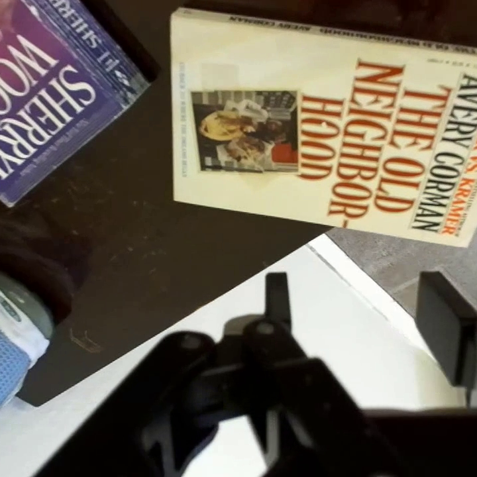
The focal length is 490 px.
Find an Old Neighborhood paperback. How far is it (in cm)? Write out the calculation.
Position in the image: (344, 138)
Edges: (333, 226), (361, 33)
Size in pixels = sqrt((361 - 333)**2 + (226 - 33)**2) = 195 px
Real size ~ 10.8 cm
Depth = focal length * real size / size in pixels = 490 * 10.8 / 195 = 27.1 cm
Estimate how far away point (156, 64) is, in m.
0.27
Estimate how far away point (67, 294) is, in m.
0.41
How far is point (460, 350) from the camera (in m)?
0.13
